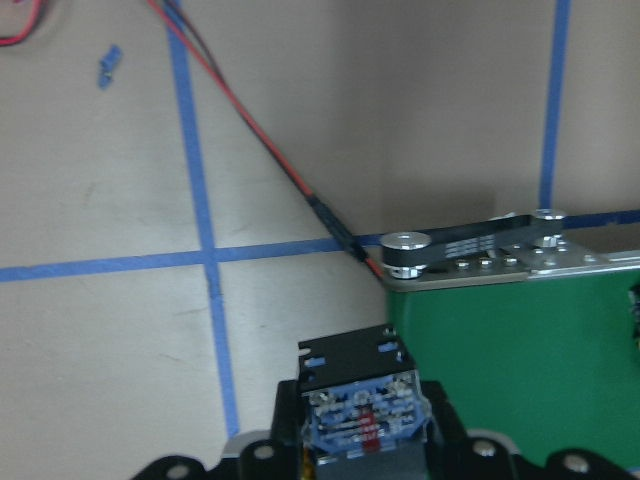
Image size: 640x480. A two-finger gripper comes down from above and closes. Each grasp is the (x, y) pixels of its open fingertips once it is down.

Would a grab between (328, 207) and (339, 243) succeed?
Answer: No

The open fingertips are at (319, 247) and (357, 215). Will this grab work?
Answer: Yes

